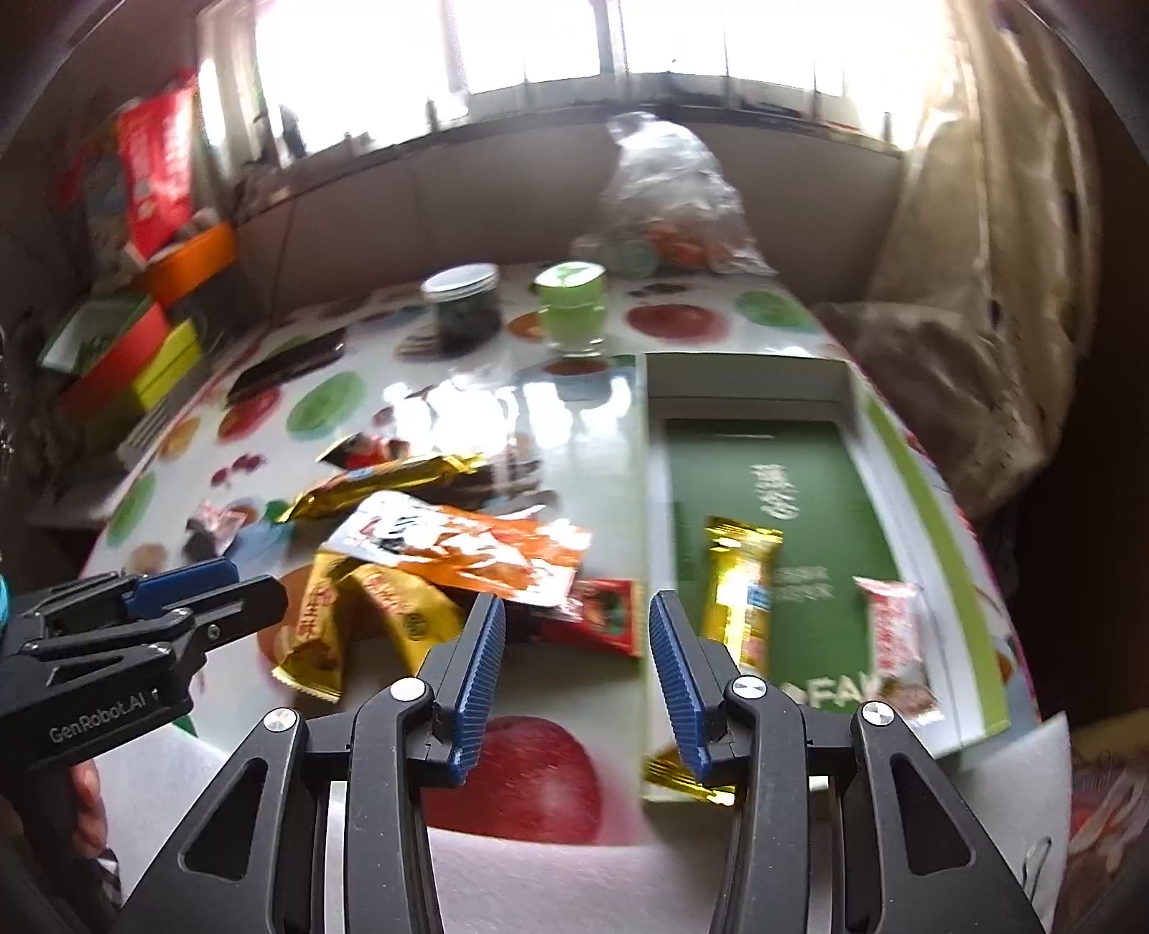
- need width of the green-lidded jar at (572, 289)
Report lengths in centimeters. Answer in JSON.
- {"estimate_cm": 5.1}
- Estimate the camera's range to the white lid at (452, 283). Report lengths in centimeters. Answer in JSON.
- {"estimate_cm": 35.7}
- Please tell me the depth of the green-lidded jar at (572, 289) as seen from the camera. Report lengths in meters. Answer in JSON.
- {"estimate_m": 0.313}
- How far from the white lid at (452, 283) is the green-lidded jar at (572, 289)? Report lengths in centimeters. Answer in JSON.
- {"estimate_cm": 12.0}
